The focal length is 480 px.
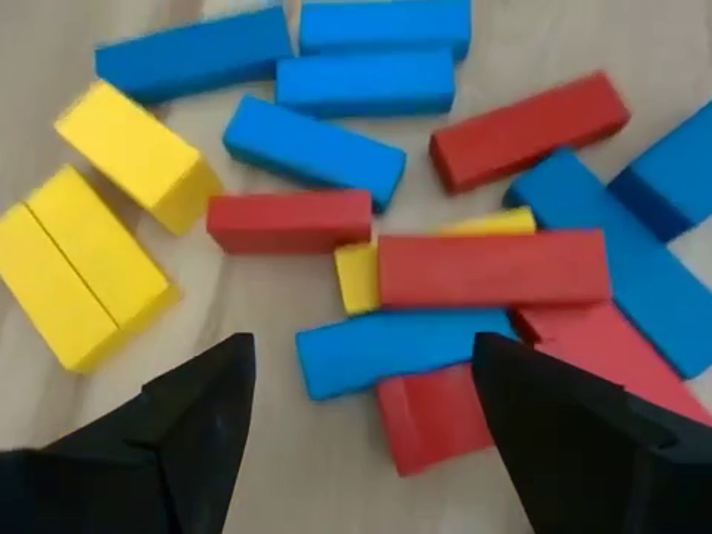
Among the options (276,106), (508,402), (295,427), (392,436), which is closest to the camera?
(508,402)

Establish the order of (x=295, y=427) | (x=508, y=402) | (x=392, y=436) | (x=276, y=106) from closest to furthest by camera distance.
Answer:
(x=508, y=402) → (x=392, y=436) → (x=295, y=427) → (x=276, y=106)

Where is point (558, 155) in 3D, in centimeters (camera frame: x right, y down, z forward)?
(7.9, -4.4, 19.4)

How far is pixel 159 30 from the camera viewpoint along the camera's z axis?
0.770 ft

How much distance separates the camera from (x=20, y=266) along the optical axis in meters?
0.184

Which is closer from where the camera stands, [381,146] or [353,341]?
[353,341]

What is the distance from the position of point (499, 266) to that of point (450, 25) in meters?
0.113

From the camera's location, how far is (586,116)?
19.7 centimetres

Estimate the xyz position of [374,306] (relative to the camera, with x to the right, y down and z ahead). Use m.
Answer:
(0.006, 0.014, 0.177)

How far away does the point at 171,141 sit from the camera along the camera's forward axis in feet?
0.596

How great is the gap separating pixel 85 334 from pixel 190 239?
0.056 m

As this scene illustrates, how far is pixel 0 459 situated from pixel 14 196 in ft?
0.743

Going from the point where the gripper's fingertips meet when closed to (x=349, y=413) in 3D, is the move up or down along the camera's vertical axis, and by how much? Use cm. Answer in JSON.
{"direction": "down", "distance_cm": 3.6}

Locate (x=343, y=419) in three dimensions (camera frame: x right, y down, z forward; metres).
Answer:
(-0.005, 0.057, 0.180)

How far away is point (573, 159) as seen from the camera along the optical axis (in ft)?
0.633

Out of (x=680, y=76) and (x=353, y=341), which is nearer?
(x=353, y=341)

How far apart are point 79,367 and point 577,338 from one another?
0.606ft

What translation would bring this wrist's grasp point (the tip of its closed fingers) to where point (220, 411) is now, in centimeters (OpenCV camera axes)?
(-2.5, 0.5, -3.2)

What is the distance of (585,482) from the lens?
0.232 feet

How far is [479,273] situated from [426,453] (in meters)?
0.063

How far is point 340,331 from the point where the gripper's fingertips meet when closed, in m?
0.067

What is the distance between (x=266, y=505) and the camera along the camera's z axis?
0.172m

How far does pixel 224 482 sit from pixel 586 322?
0.141m

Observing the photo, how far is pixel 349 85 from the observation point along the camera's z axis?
205 mm

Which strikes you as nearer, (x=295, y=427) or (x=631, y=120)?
(x=295, y=427)

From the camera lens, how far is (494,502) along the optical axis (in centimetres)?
17.1

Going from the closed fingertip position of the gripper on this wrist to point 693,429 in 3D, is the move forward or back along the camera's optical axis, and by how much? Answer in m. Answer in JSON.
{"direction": "back", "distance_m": 0.042}
